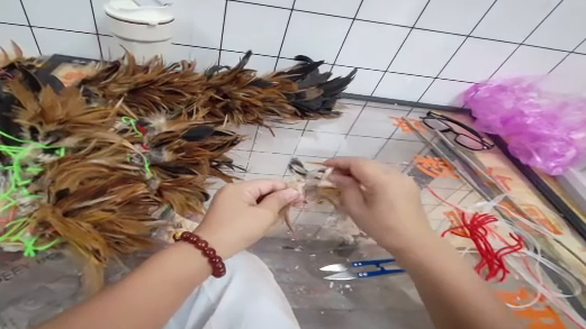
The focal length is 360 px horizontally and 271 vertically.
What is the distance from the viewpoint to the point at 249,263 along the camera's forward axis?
47.3 centimetres

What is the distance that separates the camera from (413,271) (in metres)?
0.307

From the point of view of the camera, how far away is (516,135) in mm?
625

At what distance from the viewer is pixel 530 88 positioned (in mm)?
709

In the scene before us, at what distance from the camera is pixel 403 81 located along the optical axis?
0.784 meters

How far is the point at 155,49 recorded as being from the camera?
19.22 inches

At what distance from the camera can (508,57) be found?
0.670 meters

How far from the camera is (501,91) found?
2.330 ft

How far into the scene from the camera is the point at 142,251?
0.326m
